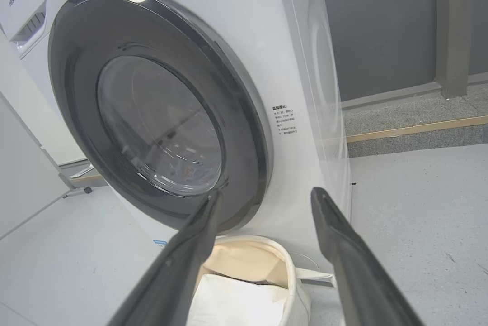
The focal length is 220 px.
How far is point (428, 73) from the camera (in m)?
1.085
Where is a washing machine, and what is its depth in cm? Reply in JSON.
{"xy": [194, 83], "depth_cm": 34.7}
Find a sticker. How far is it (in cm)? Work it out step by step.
Position in the image: (283, 113)
Endpoints: (282, 104), (287, 134)
Size in pixels = √((287 - 282)² + (134 - 104)²) = 30 px
True size ≈ 4.8 cm
Distance = focal length × true size / size in pixels = 220 × 4.8 / 30 = 35.2 cm
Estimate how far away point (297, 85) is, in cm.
31.9
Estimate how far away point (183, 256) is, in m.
0.071
